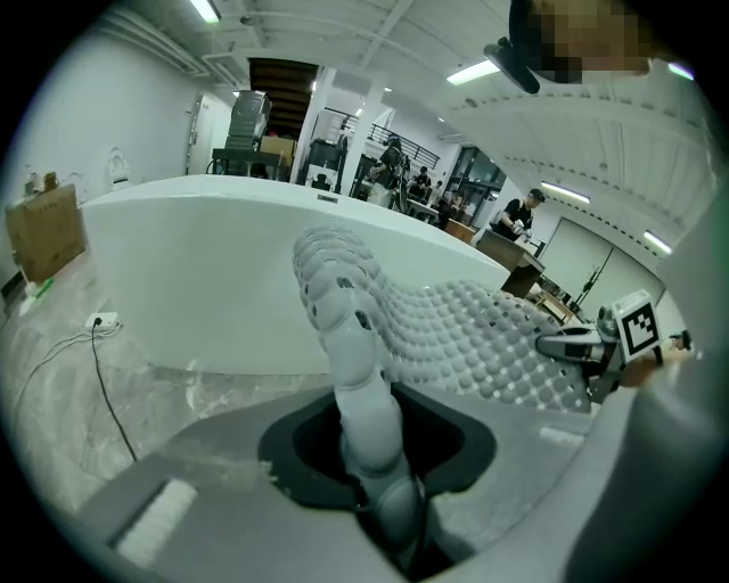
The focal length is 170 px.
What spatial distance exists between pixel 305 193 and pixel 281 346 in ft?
2.384

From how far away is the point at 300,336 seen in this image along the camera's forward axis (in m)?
0.458

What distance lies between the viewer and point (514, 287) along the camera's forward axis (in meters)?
1.662

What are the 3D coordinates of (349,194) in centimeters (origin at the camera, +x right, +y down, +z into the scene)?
(-32.0, -176.7, 275.5)

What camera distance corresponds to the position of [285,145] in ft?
6.713

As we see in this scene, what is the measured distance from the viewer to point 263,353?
0.457m

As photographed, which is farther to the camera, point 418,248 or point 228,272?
point 418,248

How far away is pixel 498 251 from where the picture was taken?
4.282 feet

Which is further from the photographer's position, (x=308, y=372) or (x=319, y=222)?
(x=308, y=372)

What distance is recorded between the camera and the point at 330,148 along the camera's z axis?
2441mm

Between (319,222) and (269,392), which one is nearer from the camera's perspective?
(319,222)

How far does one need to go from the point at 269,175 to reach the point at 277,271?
3.457 metres

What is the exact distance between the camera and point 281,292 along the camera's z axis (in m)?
0.357

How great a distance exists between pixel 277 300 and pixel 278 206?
203 millimetres

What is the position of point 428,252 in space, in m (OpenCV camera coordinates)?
(0.155, -0.108, 0.414)

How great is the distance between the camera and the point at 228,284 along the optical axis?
302 mm

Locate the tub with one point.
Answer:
[195,273]

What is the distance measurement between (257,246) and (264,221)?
0.050 meters
